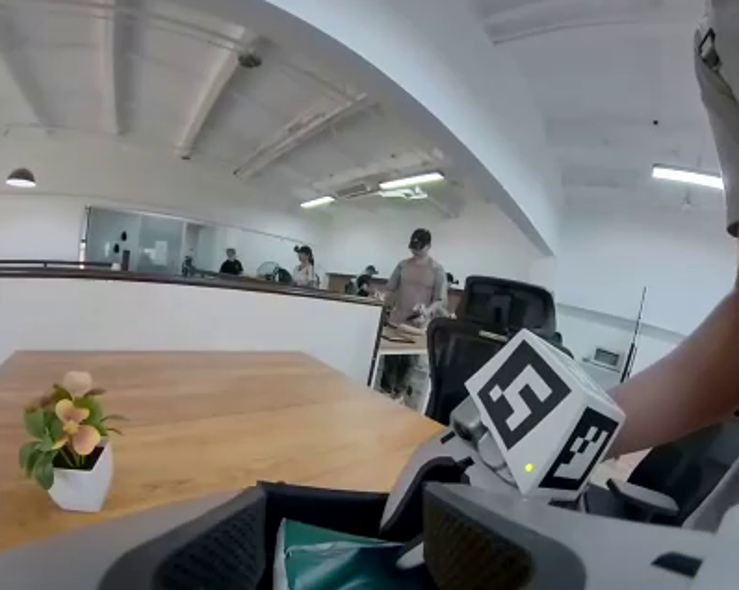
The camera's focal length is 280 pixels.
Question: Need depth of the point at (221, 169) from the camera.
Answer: Its depth is about 17.0 feet.

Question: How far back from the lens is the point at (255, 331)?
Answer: Estimated at 3.3 feet.

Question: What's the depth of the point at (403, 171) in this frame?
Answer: 15.2 feet.

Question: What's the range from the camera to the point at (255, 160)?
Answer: The camera is 16.3 feet from the point at (255, 160).

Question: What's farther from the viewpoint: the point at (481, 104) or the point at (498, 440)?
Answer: The point at (481, 104) is deeper.

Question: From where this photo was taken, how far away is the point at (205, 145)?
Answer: The camera is 15.5 feet from the point at (205, 145).

